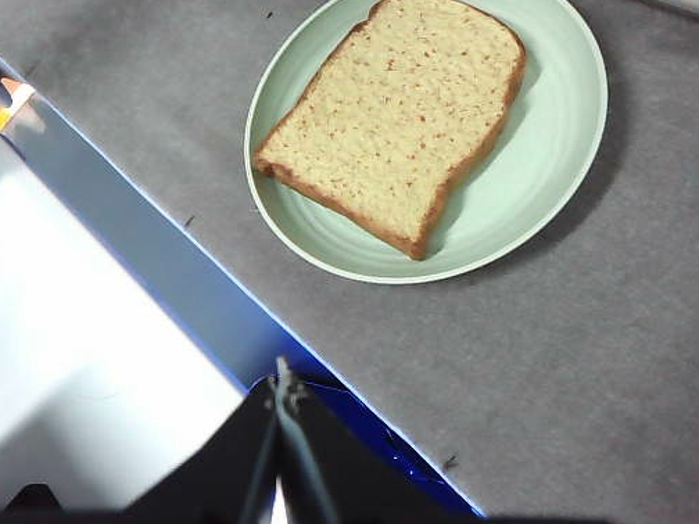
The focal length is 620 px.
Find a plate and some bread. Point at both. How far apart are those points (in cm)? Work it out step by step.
Plate: at (548, 176), depth ≈ 32.8 cm
Bread: at (395, 112), depth ≈ 35.4 cm
Gap in the image plane ≈ 8.5 cm
Depth gap = 35.4 - 32.8 = 2.6 cm
Distance = √(gap in the image plane² + depth gap²) = √(8.5² + 2.6²) = 8.9 cm
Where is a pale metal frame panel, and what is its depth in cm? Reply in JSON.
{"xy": [36, 358], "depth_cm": 41.5}
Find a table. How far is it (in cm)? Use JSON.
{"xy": [603, 399], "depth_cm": 29.3}
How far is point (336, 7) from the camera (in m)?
0.395
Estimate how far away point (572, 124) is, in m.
0.330
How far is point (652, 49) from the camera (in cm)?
33.3
